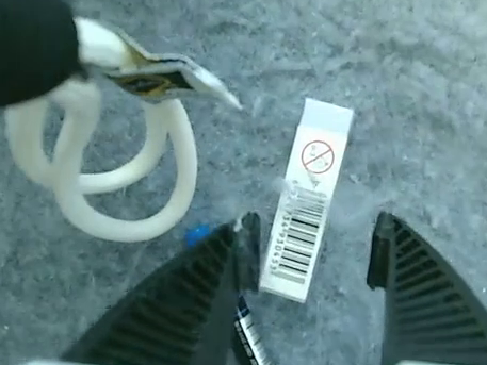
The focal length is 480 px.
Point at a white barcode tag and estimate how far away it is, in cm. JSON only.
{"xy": [322, 132], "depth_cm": 14.3}
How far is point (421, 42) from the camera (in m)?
0.156
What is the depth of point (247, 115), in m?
0.161
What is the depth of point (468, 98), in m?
0.154
